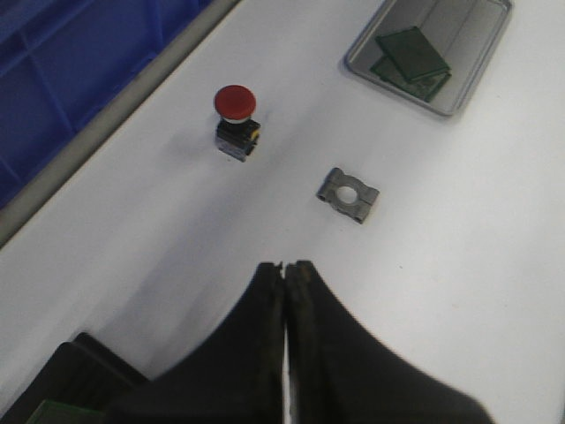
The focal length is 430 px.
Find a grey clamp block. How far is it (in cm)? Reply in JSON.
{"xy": [349, 195], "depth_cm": 44.1}
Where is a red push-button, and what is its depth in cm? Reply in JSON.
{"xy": [236, 115], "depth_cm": 39.1}
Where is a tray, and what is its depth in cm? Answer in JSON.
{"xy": [463, 30], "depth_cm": 56.3}
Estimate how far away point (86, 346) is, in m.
0.347
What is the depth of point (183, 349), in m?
0.369
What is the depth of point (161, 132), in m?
0.466
